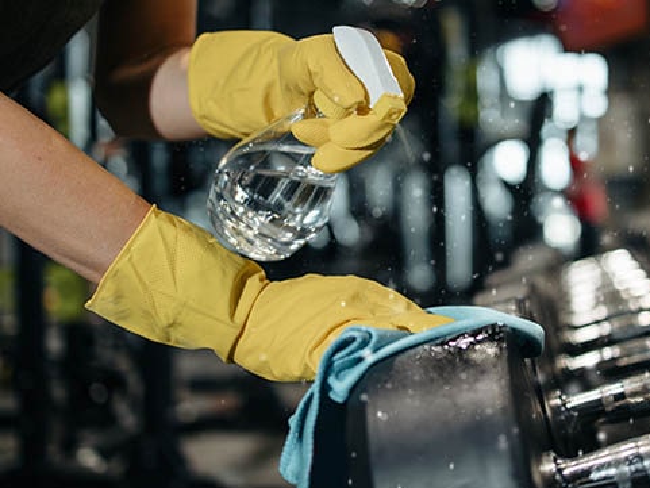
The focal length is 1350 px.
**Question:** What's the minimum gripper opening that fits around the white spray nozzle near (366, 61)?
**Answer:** 0.030m.

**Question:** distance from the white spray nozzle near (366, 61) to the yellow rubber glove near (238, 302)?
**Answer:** 0.215m.

